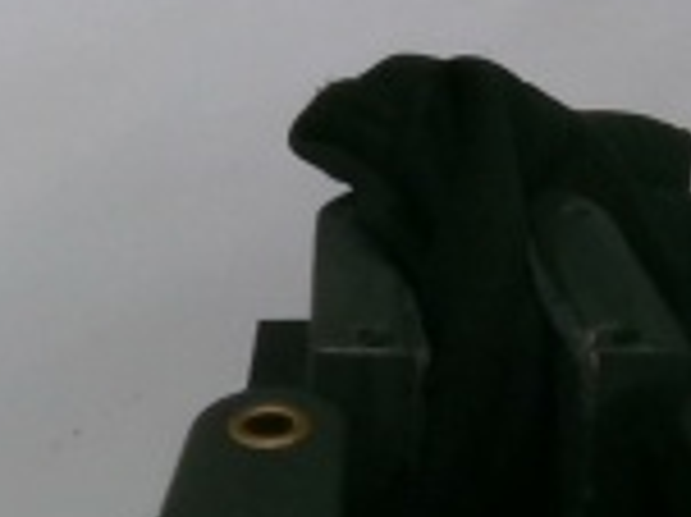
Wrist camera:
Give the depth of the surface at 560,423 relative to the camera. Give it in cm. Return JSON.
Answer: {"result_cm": 8.4}
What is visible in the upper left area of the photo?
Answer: It is a plain, light grey surface.
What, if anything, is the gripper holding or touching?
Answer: A black cloth
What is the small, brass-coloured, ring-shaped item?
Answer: A metal-rimmed round hole
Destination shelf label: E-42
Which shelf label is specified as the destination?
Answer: E-42
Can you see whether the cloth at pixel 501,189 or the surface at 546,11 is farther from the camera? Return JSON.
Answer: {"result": "surface at 546,11"}
